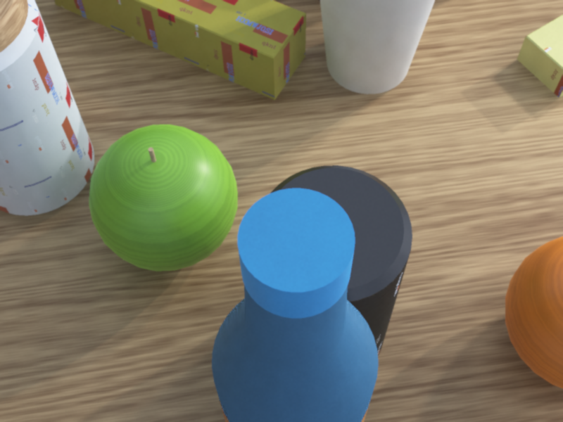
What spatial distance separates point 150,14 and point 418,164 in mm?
199

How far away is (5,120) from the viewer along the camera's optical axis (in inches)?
15.07

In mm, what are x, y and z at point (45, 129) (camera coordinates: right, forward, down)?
(-125, 406, -43)

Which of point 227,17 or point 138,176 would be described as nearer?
point 138,176

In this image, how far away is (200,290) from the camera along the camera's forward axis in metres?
0.440

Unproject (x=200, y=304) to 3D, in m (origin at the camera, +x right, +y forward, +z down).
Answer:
(-0.046, 0.435, 0.053)

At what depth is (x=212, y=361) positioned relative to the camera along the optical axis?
0.274 m

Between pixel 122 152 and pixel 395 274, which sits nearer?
pixel 395 274

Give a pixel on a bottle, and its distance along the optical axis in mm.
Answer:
[295, 318], 204 mm

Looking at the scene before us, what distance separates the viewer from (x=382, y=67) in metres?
0.481

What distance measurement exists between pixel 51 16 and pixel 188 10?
4.71 inches

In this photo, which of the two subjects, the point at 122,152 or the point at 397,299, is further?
the point at 397,299

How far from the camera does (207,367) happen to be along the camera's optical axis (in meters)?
0.417

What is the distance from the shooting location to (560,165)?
47.9cm

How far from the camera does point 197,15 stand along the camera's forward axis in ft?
1.601

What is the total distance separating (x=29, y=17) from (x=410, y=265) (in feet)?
0.805

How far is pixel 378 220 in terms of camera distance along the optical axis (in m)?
0.322

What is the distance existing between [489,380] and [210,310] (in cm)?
15.7
